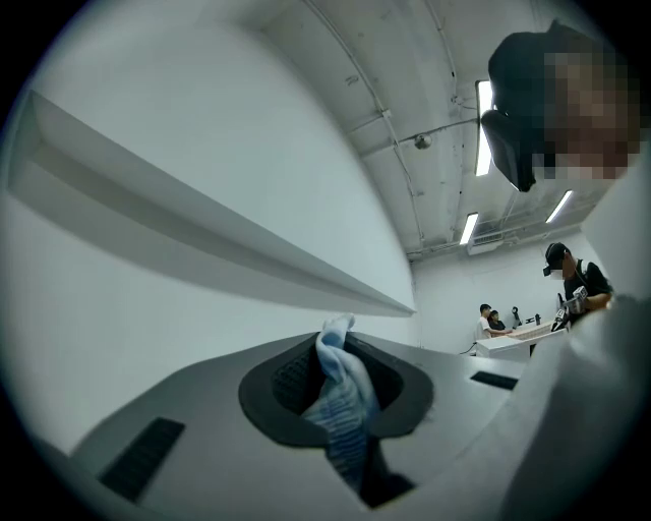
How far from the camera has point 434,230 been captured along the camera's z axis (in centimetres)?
323.1

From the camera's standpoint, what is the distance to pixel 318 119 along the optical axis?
2.753 feet

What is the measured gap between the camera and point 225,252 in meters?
0.387

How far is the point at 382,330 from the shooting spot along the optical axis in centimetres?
141.9

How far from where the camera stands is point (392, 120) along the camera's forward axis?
1.321 m

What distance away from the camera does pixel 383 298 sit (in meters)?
1.324

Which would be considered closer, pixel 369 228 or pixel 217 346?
pixel 217 346

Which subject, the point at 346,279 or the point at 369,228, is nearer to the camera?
the point at 346,279

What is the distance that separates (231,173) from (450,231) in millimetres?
4356

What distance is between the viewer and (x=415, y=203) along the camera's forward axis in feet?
7.714

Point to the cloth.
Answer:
[341,403]

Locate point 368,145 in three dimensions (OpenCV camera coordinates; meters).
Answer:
(0.451, -1.319, 1.536)

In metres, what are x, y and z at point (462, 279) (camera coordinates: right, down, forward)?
(3.878, 0.643, 3.672)

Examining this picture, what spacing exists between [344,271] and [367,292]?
51.5cm

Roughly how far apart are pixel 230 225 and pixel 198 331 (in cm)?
27.1

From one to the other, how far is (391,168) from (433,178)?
0.872 metres

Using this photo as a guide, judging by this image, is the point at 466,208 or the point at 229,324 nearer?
the point at 229,324

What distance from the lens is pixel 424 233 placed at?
10.986 feet
